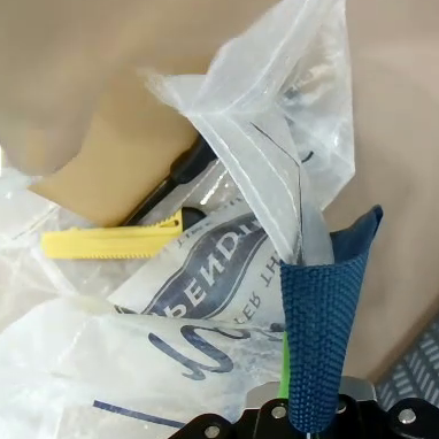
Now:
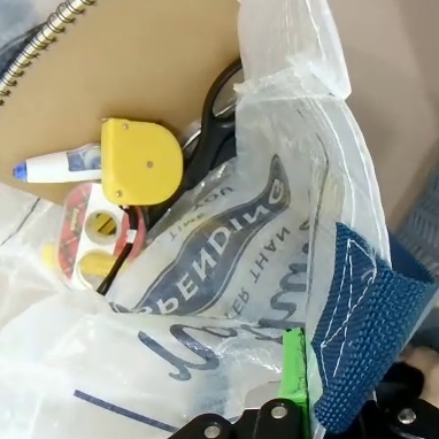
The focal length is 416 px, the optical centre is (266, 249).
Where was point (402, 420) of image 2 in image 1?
on the gripper
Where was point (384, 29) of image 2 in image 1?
out of view
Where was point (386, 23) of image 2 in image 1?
out of view
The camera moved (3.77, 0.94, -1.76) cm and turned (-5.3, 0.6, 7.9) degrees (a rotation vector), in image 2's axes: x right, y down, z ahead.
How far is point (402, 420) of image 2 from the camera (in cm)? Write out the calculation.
In image 1: it moves with the camera, so can't triangulate
Estimated depth: about 9.1 cm
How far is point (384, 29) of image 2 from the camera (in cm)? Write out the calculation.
In image 1: out of view, so can't triangulate
Estimated depth: about 29.5 cm
